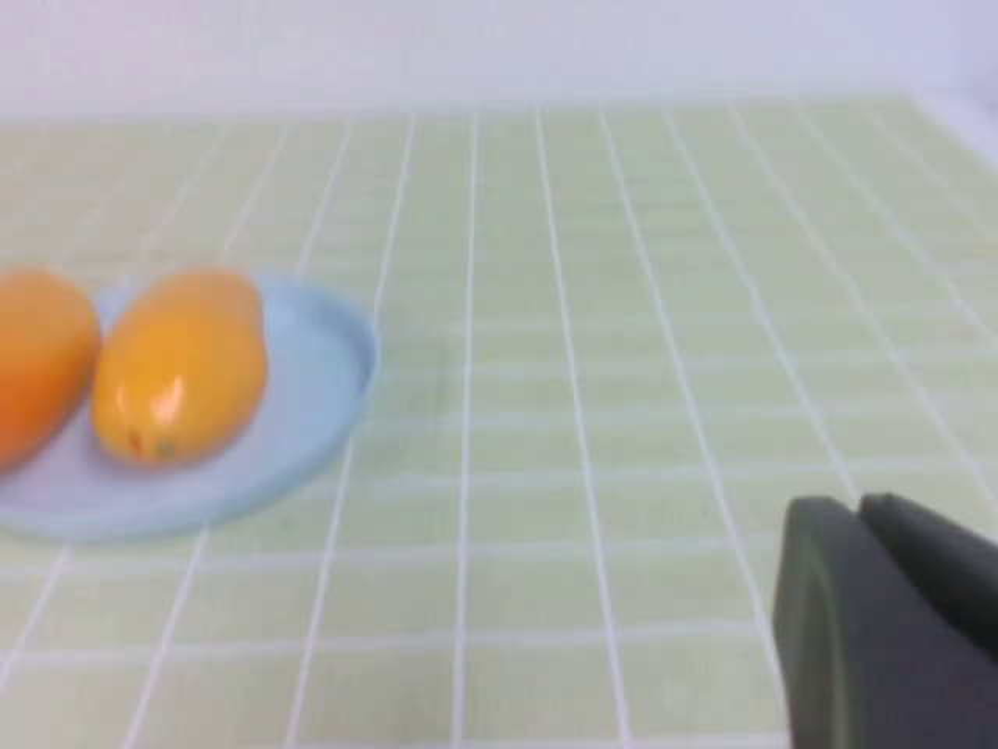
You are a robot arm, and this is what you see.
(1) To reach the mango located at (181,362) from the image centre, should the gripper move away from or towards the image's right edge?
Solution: away from
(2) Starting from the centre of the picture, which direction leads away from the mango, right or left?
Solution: right
